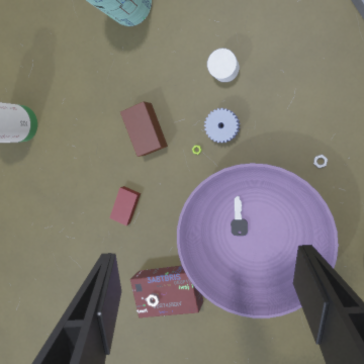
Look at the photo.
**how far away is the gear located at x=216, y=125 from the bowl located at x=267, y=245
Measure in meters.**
0.154m

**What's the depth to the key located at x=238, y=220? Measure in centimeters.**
42.3cm

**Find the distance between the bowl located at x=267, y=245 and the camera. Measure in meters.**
0.423m

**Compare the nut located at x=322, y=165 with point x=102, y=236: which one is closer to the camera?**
the nut located at x=322, y=165

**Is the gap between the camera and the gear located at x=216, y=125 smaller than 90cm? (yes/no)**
yes

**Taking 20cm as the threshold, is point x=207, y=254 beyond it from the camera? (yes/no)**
yes

